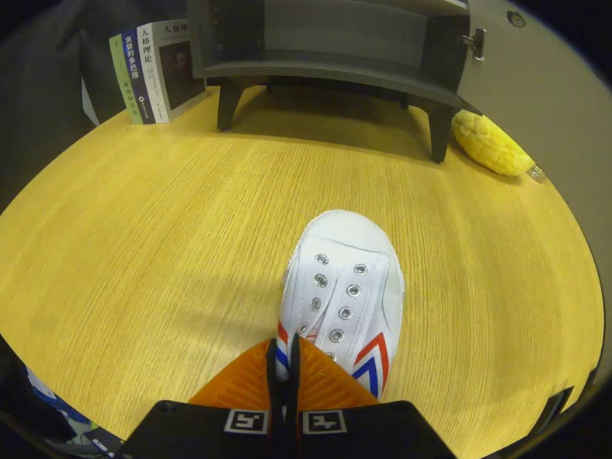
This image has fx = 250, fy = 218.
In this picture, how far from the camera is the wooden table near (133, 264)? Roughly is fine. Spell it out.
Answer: Eighteen centimetres
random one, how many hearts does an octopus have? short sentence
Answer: An octopus has three hearts.
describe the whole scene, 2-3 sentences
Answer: A wooden tabletop fills most of the view, with a white laceless shoe near the orange and black gripper at the bottom. Behind it is a dark grey shelf unit on short legs, with a few books to its left. A yellow bumpy object lies to the right of the unit.
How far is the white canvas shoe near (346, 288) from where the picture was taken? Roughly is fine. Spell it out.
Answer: Fourteen centimetres
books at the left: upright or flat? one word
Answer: Upright
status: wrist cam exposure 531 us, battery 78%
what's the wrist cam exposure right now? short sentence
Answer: The wrist cam exposure is 531 us.
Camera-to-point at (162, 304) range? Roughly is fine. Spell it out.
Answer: Sixteen centimetres
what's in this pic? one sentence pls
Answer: A white shoe with red and blue stripes sits on a wooden table in front of an orange and black gripper, with a grey shelf unit and some books behind it.
